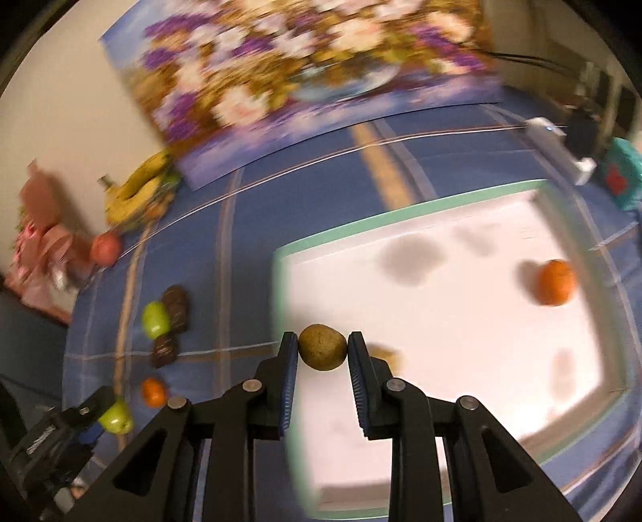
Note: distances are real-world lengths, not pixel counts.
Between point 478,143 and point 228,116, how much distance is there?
1.184 ft

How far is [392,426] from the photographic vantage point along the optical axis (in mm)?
67

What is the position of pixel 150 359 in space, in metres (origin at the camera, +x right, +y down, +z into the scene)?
(-0.226, 0.111, 0.259)

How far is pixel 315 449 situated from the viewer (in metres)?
0.161

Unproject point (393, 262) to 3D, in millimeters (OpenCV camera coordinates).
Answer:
(65, -12, 212)

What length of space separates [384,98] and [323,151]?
13.3cm

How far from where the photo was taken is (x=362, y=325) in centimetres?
19.7

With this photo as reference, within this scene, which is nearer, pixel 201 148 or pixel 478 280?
pixel 478 280

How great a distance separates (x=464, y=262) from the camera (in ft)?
0.620

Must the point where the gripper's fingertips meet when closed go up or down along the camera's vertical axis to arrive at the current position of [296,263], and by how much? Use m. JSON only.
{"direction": "up", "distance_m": 0.049}

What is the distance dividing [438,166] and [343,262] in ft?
0.532

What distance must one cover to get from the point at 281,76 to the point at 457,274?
1.116ft

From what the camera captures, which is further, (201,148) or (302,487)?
(201,148)

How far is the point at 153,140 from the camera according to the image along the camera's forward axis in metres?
0.360

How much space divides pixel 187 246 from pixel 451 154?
377mm

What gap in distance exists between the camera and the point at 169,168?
383 mm

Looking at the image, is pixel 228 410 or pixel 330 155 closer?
pixel 228 410

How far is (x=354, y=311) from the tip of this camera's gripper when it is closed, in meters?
0.080

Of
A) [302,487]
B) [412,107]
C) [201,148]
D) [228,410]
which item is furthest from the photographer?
[201,148]

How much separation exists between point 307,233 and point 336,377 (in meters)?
0.146

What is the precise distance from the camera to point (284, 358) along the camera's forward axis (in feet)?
0.325

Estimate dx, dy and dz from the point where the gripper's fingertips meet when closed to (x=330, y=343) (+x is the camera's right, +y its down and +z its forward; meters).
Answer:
(0.004, -0.003, -0.009)

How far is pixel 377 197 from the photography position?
243 millimetres

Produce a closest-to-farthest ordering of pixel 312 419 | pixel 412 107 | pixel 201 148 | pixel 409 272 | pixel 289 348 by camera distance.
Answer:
pixel 289 348 < pixel 312 419 < pixel 409 272 < pixel 412 107 < pixel 201 148

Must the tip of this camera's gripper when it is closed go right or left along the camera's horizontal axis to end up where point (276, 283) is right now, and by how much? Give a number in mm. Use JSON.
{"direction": "left", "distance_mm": 38}

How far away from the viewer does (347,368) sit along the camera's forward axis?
0.185 meters

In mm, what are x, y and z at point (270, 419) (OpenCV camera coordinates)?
(-16, 46, 69)
